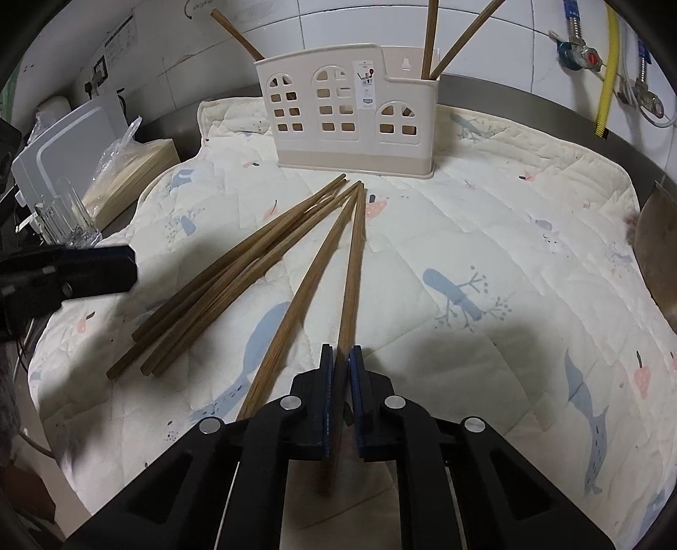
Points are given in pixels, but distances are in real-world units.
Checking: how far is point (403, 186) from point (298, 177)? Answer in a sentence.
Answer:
The actual distance between point (403, 186) and point (298, 177) is close to 11.7 centimeters.
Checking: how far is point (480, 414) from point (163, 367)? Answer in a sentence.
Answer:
The actual distance between point (480, 414) and point (163, 367) is close to 18.0 centimeters.
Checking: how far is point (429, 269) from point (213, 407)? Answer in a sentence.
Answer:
The actual distance between point (429, 269) and point (213, 407) is close to 15.4 centimeters.
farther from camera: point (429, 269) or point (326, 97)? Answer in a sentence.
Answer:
In terms of distance to the camera, between point (429, 269) and point (326, 97) the larger belongs to point (326, 97).
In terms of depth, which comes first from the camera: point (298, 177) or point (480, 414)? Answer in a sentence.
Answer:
From the camera's viewpoint, the closer of point (298, 177) and point (480, 414) is point (480, 414).
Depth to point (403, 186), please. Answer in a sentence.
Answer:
Measured from the camera, point (403, 186) is 23.7 centimeters away.
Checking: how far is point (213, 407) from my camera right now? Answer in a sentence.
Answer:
Point (213, 407) appears at a camera distance of 11.7 centimeters.
